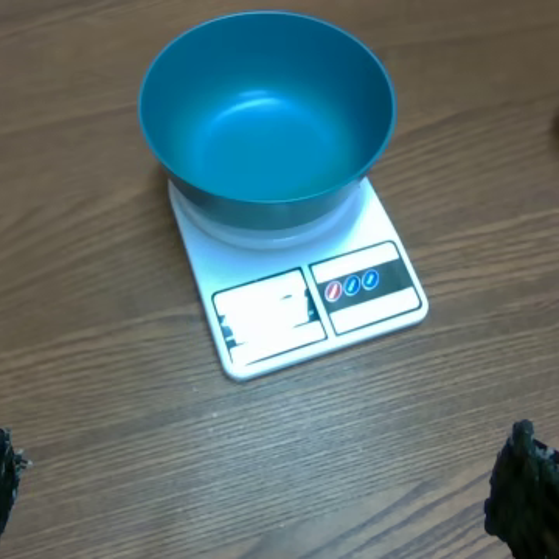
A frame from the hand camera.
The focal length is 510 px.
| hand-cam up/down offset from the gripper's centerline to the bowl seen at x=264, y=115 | 1.4 cm up. |
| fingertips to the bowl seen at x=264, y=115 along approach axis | 34.4 cm. |
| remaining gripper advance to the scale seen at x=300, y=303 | 24.0 cm. |
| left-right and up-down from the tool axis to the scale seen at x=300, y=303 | 2.6 cm right and 9.8 cm down. |
